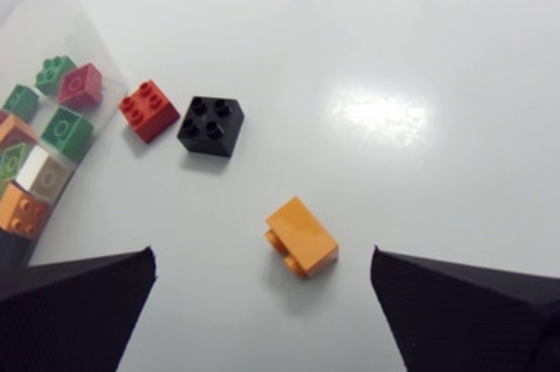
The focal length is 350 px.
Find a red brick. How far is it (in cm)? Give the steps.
Position in the image: (147, 107)
Endpoints: (128, 127), (165, 97)
Apparent size = sqrt((165 - 128)^2 + (127 - 97)^2) = 48 px
True size: about 3.2 cm
Depth = focal length * true size / apparent size = 350 * 3.2 / 48 = 23.3 cm
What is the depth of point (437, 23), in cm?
22.8
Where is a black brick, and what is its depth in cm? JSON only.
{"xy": [211, 124], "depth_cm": 20.5}
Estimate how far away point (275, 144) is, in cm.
21.3
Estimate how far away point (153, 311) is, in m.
0.18
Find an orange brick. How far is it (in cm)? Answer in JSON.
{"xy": [301, 237], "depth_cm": 15.4}
